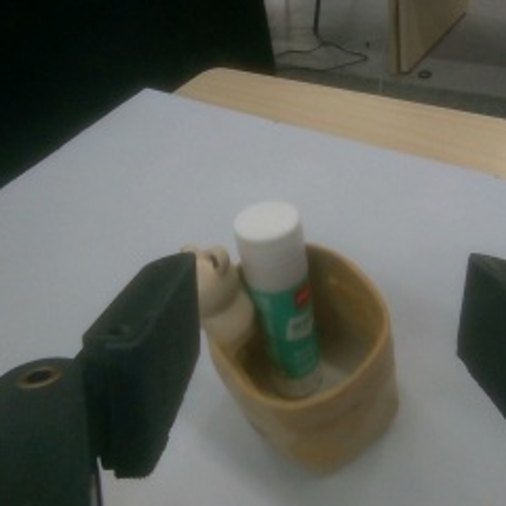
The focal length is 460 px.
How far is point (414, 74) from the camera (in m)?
1.737
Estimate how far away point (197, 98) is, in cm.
52.1
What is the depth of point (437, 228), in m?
0.296
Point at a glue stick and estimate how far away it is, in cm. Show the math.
Pixel: (268, 222)
Edge pixels: (255, 305), (311, 293)
Span in the image = sqrt((311 - 255)^2 + (305 - 293)^2) = 57 px
Physical span: about 2.3 cm
Distance = focal length * physical span / span in the image = 460 * 2.3 / 57 = 18.6 cm
